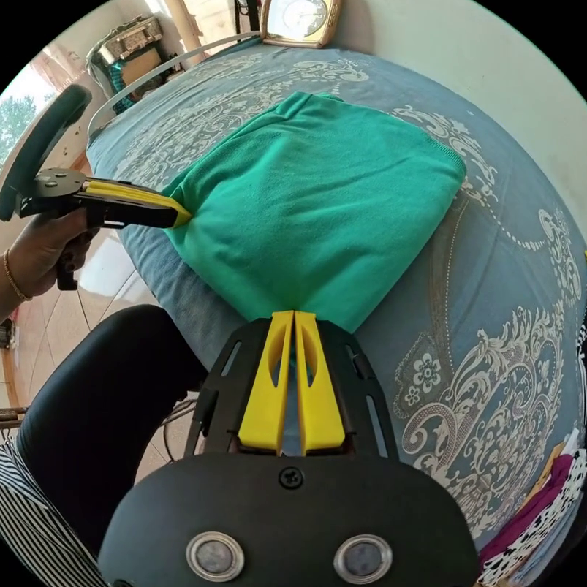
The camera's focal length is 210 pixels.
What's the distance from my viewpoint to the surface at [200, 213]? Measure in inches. 9.7
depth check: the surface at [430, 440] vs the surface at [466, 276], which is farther surface at [466, 276]
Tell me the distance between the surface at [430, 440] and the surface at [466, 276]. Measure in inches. 9.1
